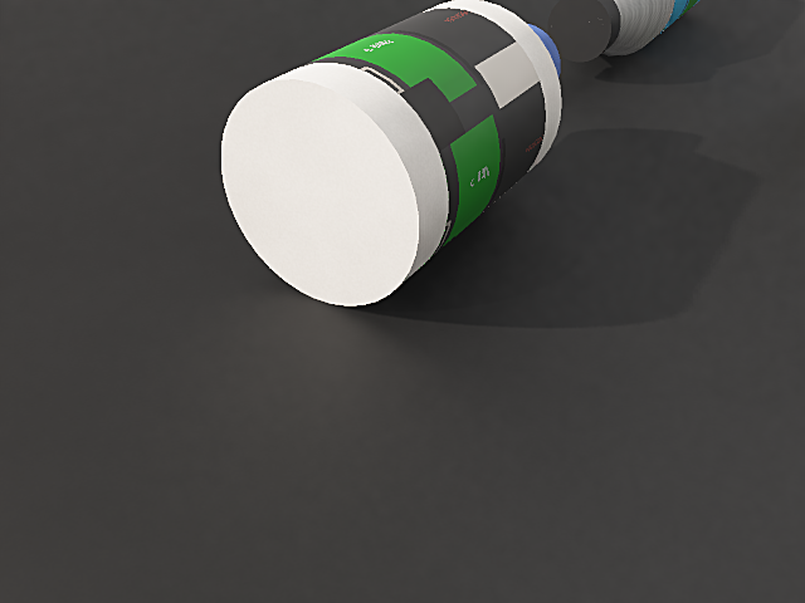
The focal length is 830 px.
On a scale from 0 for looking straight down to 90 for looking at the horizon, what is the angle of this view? 56°.
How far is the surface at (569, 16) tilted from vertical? 0°.
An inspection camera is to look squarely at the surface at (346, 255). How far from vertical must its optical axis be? 90°.
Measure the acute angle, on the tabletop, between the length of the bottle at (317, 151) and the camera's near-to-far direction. 31°.
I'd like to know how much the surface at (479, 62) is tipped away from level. 38°.
